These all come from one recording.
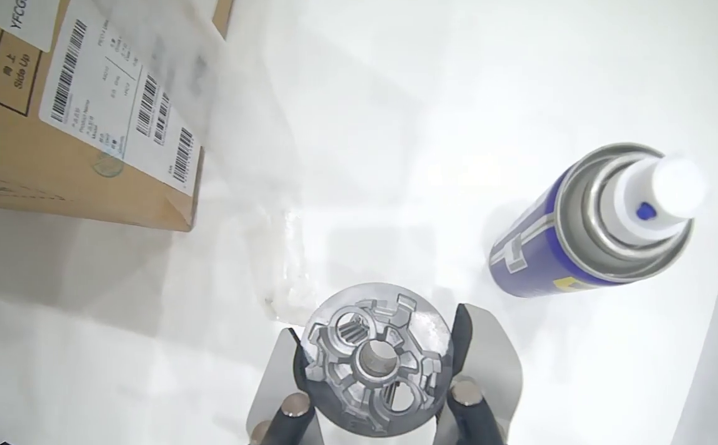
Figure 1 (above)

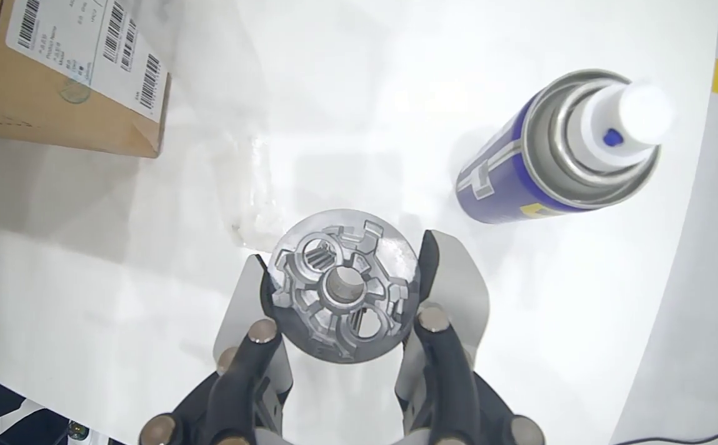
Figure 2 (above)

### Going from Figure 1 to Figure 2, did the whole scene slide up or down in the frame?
up

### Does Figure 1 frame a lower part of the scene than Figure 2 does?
no

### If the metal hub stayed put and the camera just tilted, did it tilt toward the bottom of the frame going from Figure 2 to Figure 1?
no

